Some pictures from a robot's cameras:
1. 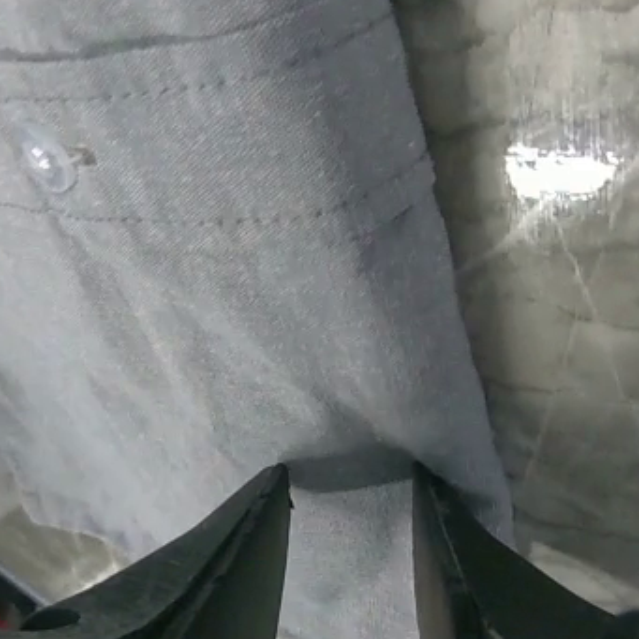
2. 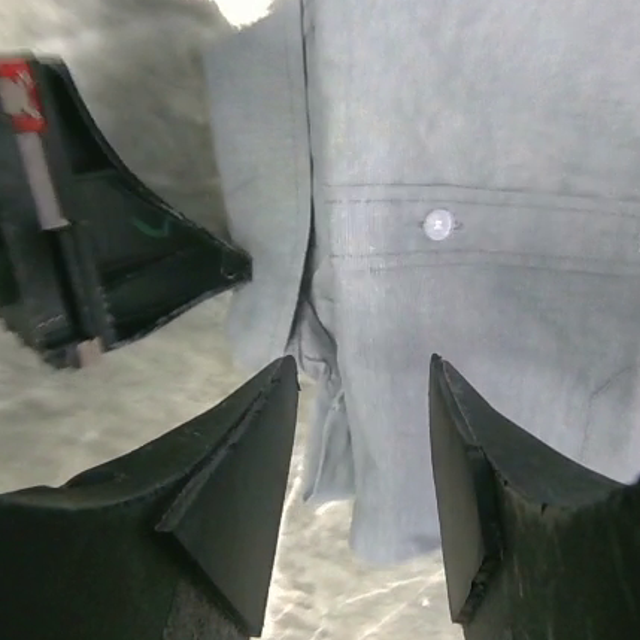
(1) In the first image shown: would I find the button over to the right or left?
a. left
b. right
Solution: a.
